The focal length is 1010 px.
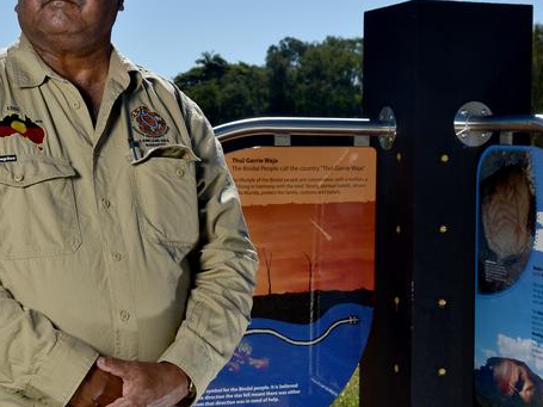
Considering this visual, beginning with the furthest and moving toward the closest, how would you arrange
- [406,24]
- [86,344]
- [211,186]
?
[406,24] → [211,186] → [86,344]

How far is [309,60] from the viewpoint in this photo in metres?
70.8

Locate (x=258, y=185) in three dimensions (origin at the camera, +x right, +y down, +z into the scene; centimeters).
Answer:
(-4, -6, 313)

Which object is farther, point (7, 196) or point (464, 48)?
point (464, 48)

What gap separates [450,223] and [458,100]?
1.27 feet

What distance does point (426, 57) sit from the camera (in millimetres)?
3098

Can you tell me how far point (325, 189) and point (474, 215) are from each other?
1.58 feet

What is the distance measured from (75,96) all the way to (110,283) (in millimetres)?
403

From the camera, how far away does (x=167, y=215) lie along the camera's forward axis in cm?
212

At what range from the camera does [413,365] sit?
3.14 meters

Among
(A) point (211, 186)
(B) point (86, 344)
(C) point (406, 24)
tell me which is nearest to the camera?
(B) point (86, 344)

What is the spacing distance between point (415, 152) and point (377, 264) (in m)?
0.42

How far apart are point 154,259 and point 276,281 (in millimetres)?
1153

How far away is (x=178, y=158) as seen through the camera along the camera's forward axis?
2.21 meters

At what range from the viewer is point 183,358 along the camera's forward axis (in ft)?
6.74

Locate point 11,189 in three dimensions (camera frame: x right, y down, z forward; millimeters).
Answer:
(-504, -28, 1972)

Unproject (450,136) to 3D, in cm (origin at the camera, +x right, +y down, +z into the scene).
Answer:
(56, -21, 315)

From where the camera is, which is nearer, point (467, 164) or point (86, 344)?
point (86, 344)

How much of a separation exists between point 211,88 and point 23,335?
5968 centimetres

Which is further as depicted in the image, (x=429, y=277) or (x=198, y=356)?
(x=429, y=277)

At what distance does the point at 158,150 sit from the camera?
2156mm

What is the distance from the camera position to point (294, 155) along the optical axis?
3160mm

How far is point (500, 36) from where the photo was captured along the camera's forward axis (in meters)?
3.18
